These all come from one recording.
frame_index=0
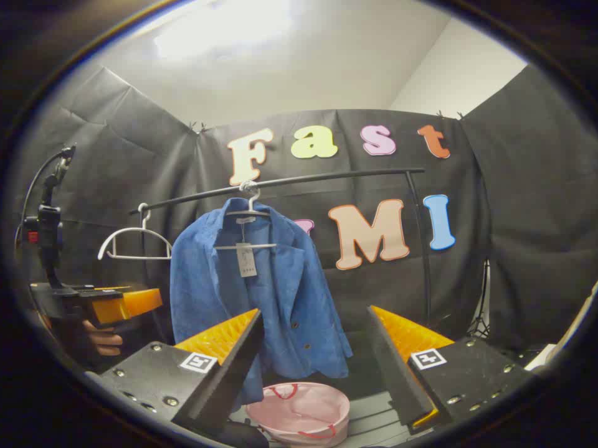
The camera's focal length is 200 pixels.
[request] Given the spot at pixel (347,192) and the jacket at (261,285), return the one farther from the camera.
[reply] the spot at pixel (347,192)
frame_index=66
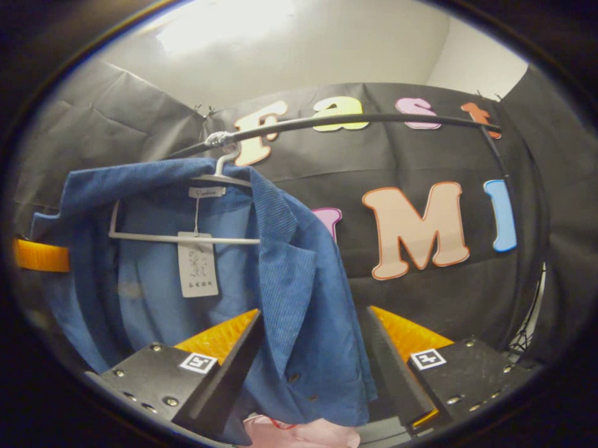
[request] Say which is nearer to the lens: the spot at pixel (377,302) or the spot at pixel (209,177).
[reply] the spot at pixel (209,177)
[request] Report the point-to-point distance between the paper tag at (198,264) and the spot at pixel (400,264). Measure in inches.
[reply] about 21 in
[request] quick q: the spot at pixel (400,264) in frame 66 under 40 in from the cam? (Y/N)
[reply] Y
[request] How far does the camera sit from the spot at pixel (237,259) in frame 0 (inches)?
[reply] about 17 in
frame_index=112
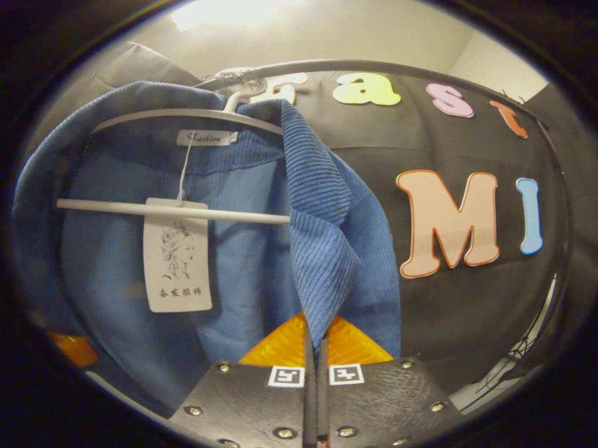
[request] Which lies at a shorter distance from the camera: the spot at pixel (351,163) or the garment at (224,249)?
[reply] the garment at (224,249)
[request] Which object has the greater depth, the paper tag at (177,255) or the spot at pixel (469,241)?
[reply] the spot at pixel (469,241)
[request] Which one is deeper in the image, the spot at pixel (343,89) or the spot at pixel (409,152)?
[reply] the spot at pixel (343,89)
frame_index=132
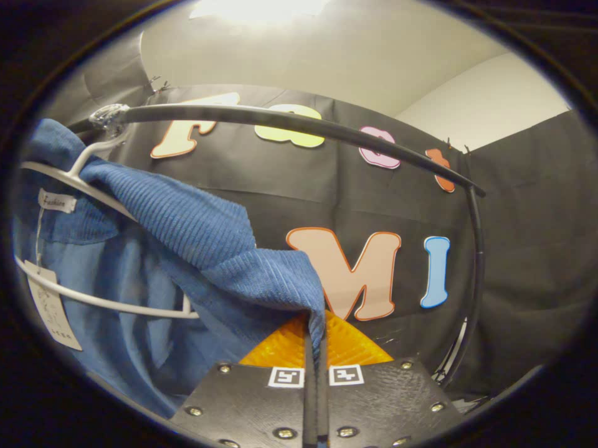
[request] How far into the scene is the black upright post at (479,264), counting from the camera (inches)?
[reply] about 8 in
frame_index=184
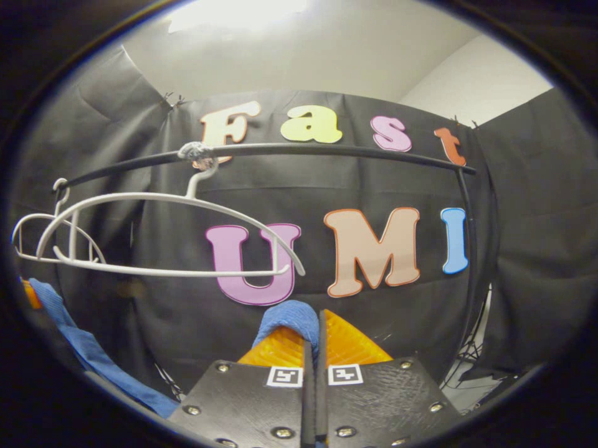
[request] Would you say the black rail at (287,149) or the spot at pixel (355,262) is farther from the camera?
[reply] the spot at pixel (355,262)
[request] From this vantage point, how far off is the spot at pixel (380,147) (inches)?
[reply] about 28 in
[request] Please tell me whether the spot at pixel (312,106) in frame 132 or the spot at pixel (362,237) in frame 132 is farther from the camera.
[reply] the spot at pixel (312,106) in frame 132
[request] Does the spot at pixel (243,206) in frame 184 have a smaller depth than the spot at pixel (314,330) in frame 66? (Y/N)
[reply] N
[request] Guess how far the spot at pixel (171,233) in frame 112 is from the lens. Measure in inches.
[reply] about 5 in
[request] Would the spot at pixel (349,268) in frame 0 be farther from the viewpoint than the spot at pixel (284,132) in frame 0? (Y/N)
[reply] N
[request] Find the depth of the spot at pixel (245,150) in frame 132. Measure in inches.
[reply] about 21 in
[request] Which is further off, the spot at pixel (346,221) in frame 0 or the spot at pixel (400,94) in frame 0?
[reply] the spot at pixel (400,94) in frame 0
